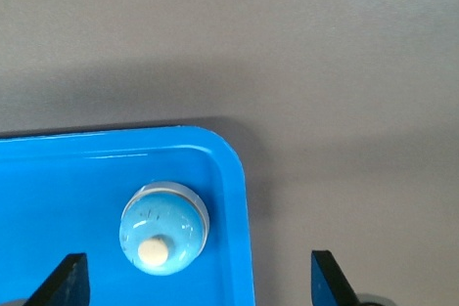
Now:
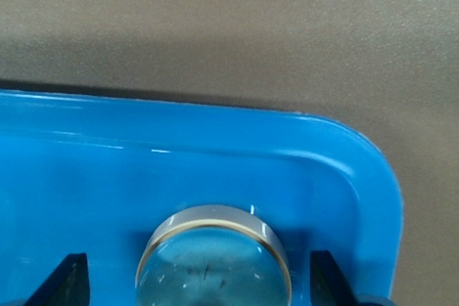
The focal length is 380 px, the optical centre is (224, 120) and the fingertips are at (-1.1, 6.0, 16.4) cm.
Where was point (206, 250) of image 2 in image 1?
[149, 203]
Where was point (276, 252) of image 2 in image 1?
[189, 199]
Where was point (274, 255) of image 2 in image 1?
[188, 200]
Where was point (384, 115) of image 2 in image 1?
[241, 117]
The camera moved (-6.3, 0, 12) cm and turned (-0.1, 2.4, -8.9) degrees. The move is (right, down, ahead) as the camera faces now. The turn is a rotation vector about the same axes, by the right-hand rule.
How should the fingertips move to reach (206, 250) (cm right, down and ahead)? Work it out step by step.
Match in image 1: (149, 203)
Lens distortion: small
Corrected for the turn = (149, 203) rotated by (0.1, -2.4, 8.9) degrees = (120, 189)
Disparity in x = 120 - 206 = -86 px
Pixels from centre = 120 - 224 = -104 px
Depth = (focal length * move right - pixels from centre * move ahead) / disparity = (380 * (-6.3) - (-104) * 12) / (-86) = (-2394 - (-1248)) / (-86) = -1146 / (-86) = 13.3 cm
Right of the camera = (x - centre x) * depth / focal length = (206 - 224) * 13.3 / 380 = -0.6 cm
Down from the camera = (y - centre y) * depth / focal length = (250 - 120) * 13.3 / 380 = 4.5 cm
Offset = (right, down, depth) - fingertips = (-0.6, 4.5, 13.3) - (-1.1, 6.0, 16.4) = (0.5, -1.5, -3.1) cm
Between the fingers? maybe
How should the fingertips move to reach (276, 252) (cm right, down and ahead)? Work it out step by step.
Match in image 1: (189, 199)
Lens distortion: small
Corrected for the turn = (189, 199) rotated by (0.1, -2.4, 8.9) degrees = (161, 191)
Disparity in x = 161 - 276 = -115 px
Pixels from centre = 161 - 224 = -63 px
Depth = (focal length * move right - pixels from centre * move ahead) / disparity = (380 * (-6.3) - (-63) * 12) / (-115) = (-2394 - (-756)) / (-115) = -1638 / (-115) = 14.2 cm
Right of the camera = (x - centre x) * depth / focal length = (276 - 224) * 14.2 / 380 = 1.9 cm
Down from the camera = (y - centre y) * depth / focal length = (252 - 120) * 14.2 / 380 = 4.9 cm
Offset = (right, down, depth) - fingertips = (1.9, 4.9, 14.2) - (-1.1, 6.0, 16.4) = (3.0, -1.1, -2.2) cm
Between the fingers? maybe
